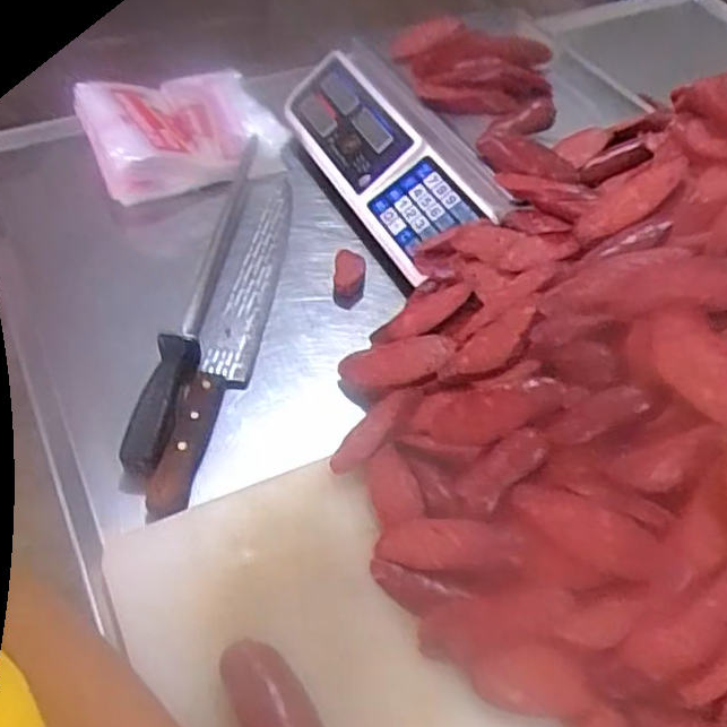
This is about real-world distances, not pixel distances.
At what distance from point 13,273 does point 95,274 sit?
75 millimetres

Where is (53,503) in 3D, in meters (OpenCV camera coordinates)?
(-0.223, 0.101, 0.547)

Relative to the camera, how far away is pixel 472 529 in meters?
0.505

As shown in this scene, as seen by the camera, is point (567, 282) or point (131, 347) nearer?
point (567, 282)

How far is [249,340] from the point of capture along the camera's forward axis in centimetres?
66.7

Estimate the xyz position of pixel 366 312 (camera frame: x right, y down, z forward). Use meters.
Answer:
(0.003, -0.047, 0.695)

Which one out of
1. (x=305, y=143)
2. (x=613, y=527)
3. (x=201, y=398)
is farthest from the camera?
(x=305, y=143)

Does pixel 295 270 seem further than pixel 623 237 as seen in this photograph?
Yes

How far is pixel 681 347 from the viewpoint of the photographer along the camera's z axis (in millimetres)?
492

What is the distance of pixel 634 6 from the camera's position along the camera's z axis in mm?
1091

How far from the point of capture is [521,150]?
0.673 metres

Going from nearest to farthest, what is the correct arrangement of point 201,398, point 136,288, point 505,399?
point 505,399
point 201,398
point 136,288

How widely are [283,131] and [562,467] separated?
486mm

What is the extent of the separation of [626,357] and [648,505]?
10.5 centimetres

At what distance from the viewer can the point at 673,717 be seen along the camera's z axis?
16.67 inches

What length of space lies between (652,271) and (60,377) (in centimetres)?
49.1

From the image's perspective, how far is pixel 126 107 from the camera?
0.771m

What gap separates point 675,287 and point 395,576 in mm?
273

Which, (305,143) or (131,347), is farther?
(305,143)

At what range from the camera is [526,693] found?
1.494ft

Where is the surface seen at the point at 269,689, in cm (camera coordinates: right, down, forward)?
(-5.3, 18.4, 42.8)

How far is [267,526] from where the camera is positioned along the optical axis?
1.735 ft

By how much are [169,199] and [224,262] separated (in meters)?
0.103
